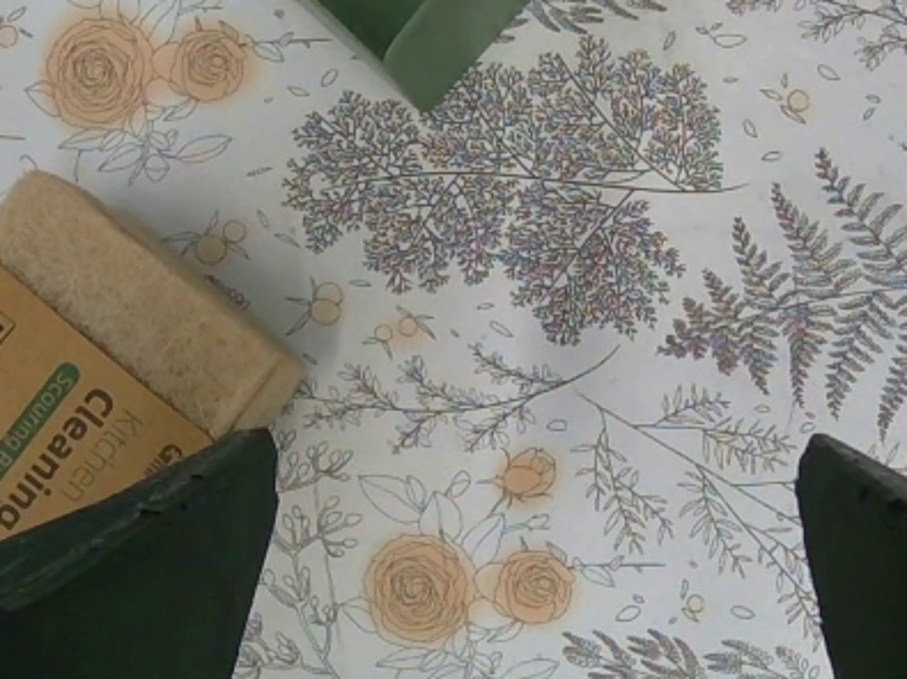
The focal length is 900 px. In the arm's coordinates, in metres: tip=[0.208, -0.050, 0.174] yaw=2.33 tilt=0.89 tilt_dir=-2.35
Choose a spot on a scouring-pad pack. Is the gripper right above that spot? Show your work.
Scouring-pad pack: pixel (12, 386)
Spot straight below the gripper: (558, 403)
Offset right in the picture: about -0.163 m
Offset up in the picture: about 0.006 m
Picture right, in the arm's axes = (cos(yaw), sin(yaw)) = (cos(2.33), sin(2.33)) = (-0.688, 0.725)
Picture up, in the arm's axes = (-sin(yaw), cos(yaw)) = (-0.725, -0.688)
Move = offset right * picture right + offset up * picture up = -0.163 * (-0.688, 0.725) + 0.006 * (-0.725, -0.688) = (0.108, -0.122) m
New position = tip + move = (0.208, -0.050) + (0.108, -0.122) = (0.316, -0.172) m
Length of the move = sqrt(0.108^2 + (-0.122)^2) = 0.163 m
Lined up (within 0.02 m)? 0.163 >= 0.02, so no
